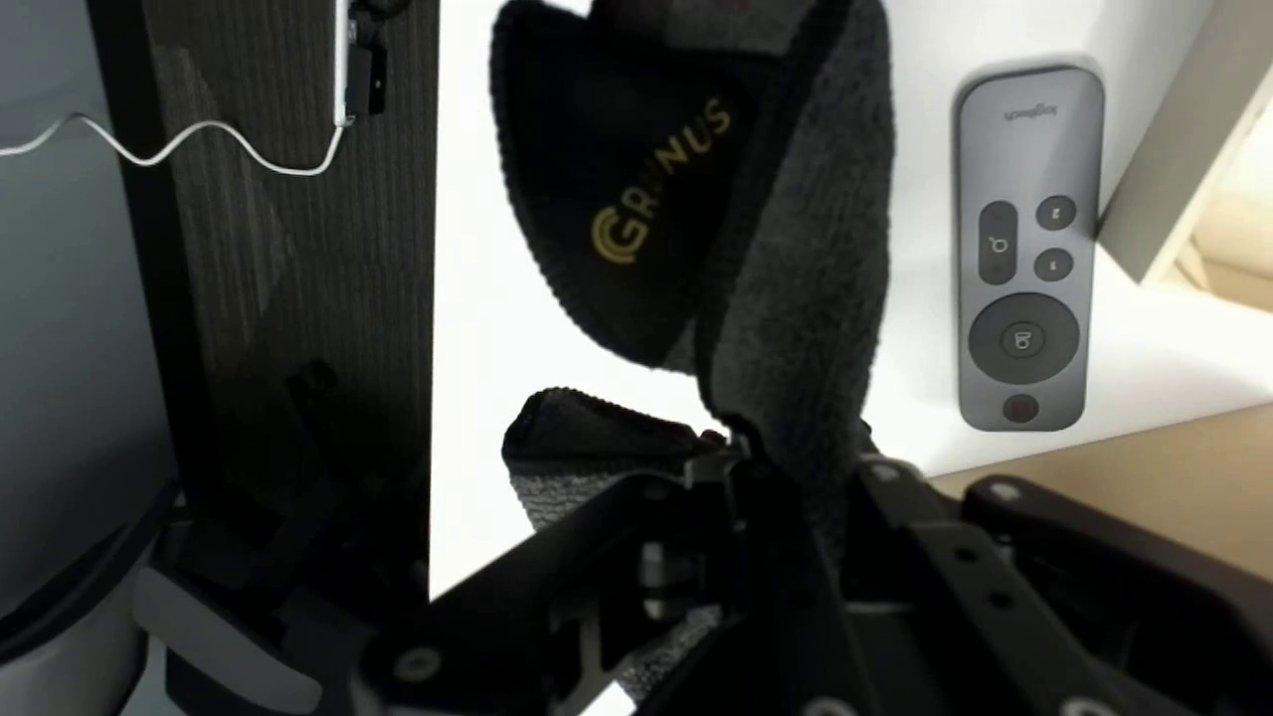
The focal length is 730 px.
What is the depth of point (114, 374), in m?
1.450
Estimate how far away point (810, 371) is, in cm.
12.3
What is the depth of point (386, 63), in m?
1.173
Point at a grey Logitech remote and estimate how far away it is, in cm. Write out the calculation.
Location: (1029, 250)
Opposite edges: (1014, 432), (1030, 69)
Size in pixels = √((1030 - 1014)² + (432 - 69)²) = 363 px
Real size ≈ 14.3 cm
Depth = focal length · real size / size in pixels = 730 · 14.3 / 363 = 28.8 cm
